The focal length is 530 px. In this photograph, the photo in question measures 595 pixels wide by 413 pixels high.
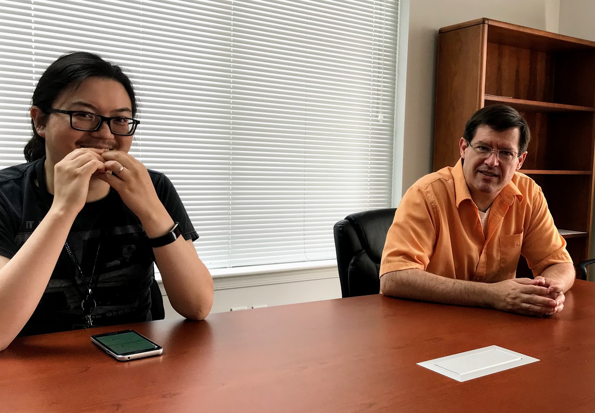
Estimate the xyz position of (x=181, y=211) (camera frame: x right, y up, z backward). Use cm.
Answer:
(-35, -2, -160)

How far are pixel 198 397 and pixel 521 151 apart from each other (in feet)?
5.53

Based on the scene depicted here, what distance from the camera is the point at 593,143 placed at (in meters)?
3.49

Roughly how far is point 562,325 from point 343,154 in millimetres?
1911

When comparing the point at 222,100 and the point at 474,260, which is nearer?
the point at 474,260

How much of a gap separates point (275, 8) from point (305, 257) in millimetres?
1408

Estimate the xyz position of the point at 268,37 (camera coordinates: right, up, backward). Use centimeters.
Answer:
(-16, 92, -290)

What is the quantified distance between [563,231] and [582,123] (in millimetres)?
741

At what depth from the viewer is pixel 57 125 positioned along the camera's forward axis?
1.37 m

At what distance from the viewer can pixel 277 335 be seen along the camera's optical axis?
4.18ft

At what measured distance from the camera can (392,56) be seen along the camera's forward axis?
11.0 ft

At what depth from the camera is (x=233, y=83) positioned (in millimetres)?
2807

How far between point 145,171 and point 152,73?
1.33 meters

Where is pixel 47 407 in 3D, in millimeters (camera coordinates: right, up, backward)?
(-397, -320, -845)

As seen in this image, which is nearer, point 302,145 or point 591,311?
point 591,311

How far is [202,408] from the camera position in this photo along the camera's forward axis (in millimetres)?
869

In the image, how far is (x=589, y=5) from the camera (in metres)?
3.79

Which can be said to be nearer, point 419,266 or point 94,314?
point 94,314

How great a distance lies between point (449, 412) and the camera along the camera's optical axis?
896mm

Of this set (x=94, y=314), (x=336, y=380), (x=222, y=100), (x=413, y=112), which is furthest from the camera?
(x=413, y=112)

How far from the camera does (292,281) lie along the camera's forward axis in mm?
3021

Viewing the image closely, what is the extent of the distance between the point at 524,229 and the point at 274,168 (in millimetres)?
1363

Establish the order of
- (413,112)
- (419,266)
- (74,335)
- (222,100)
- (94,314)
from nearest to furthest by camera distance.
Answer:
1. (74,335)
2. (94,314)
3. (419,266)
4. (222,100)
5. (413,112)
